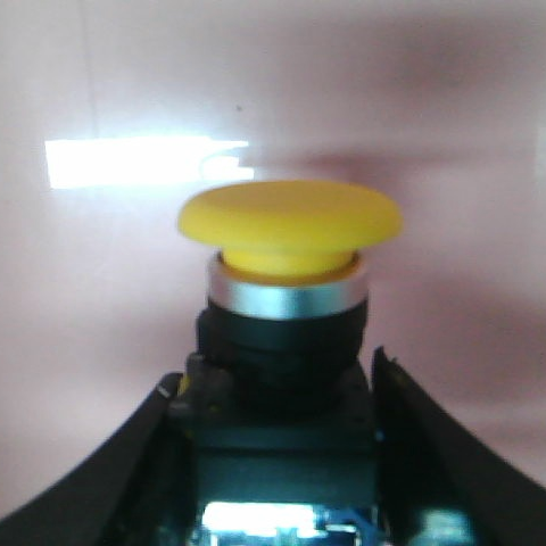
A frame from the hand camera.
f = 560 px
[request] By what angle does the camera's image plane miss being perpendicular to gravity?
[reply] About 16°
